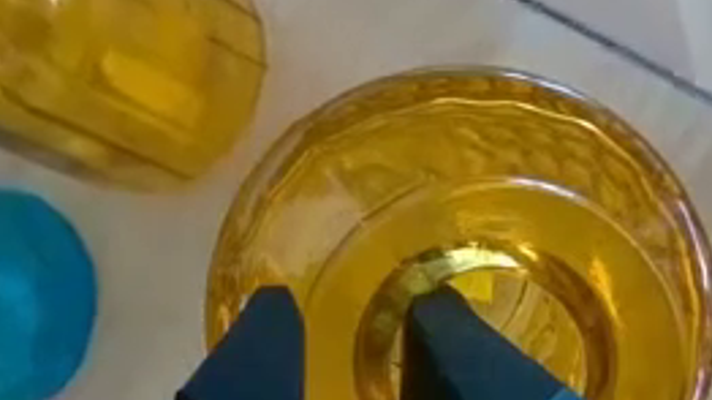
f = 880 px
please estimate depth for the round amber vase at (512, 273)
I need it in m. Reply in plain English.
It's 0.112 metres away.

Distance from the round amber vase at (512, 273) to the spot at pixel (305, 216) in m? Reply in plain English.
About 0.027 metres, straight-line.

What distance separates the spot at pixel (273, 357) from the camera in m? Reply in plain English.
Around 0.083 metres.

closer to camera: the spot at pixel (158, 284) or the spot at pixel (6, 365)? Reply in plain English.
The spot at pixel (6, 365) is in front.

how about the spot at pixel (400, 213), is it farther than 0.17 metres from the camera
Nope.

